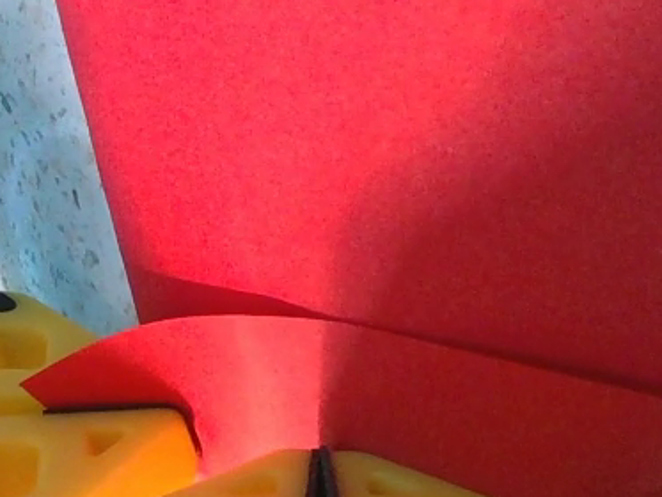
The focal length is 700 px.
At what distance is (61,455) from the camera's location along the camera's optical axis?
0.320 feet

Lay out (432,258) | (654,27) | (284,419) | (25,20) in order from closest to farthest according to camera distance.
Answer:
(654,27) → (432,258) → (284,419) → (25,20)

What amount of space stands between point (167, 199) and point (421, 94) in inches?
1.93

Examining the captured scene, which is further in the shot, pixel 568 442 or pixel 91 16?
pixel 91 16

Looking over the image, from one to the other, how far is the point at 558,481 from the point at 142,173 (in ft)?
0.233

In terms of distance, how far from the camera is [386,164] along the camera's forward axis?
7.3 centimetres

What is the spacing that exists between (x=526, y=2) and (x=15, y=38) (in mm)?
105

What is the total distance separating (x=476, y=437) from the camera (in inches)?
2.93

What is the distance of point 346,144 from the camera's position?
7.6cm

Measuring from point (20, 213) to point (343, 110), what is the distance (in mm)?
103

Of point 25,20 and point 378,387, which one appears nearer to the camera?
point 378,387

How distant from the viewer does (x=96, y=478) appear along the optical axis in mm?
96

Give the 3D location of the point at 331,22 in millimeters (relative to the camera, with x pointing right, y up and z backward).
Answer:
(0, 24, -72)

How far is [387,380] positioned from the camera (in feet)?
0.267

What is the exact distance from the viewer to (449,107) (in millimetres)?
65

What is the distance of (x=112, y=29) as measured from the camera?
9.9 cm

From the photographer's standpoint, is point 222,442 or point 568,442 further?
point 222,442

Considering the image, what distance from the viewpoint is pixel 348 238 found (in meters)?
0.080

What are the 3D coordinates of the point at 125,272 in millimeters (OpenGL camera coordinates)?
(-37, -4, -123)

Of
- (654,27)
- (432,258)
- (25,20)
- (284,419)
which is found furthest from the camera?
(25,20)

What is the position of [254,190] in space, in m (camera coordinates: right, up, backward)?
(-0.010, 0.007, -0.089)

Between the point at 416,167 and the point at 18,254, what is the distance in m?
0.120

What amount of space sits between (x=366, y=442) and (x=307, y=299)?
0.019 m
